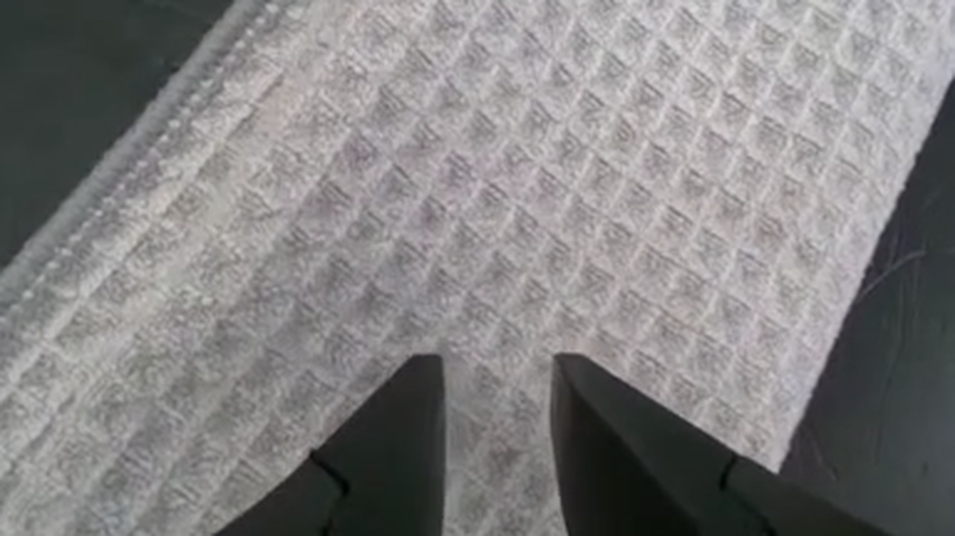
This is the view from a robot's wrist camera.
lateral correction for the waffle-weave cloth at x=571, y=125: 11 millimeters to the right
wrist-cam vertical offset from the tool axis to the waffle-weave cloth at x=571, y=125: 33 millimeters up
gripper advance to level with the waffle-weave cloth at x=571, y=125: 23 millimeters
